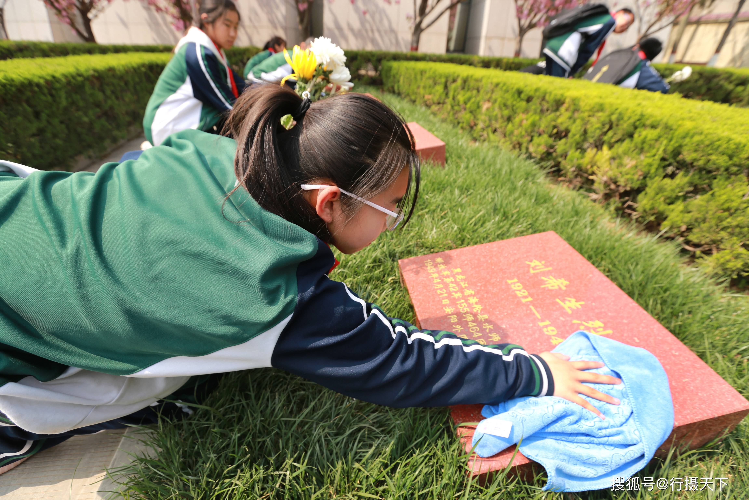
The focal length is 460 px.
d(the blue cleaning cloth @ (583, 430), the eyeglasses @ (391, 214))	36.0 cm
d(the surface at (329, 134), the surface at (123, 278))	25.8 cm
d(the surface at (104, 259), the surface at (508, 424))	49.5 cm
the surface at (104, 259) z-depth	46.3 cm
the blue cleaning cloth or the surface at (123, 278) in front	the surface at (123, 278)
